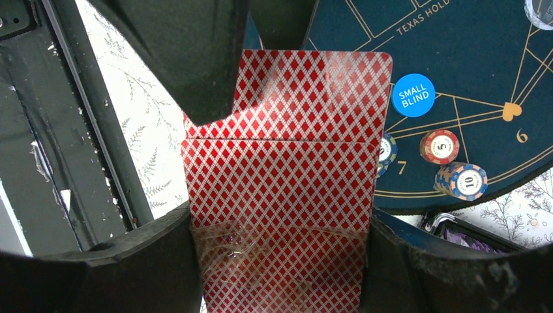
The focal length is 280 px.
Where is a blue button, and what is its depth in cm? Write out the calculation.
Location: (413, 94)
Edge pixels: (413, 74), (413, 117)
Span in pixels = 117 - 74 = 43 px
True span ≈ 5.0 cm
Depth = focal length * true span / span in pixels = 280 * 5.0 / 43 = 32.6 cm
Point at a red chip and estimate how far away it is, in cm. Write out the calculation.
Location: (438, 148)
Edge pixels: (420, 141), (458, 151)
Span in pixels = sqrt((458 - 420)^2 + (151 - 141)^2) = 39 px
True span ≈ 4.4 cm
Depth = focal length * true span / span in pixels = 280 * 4.4 / 39 = 31.6 cm
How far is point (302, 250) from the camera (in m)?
0.101
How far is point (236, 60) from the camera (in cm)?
6.2
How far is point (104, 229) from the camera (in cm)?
34.5
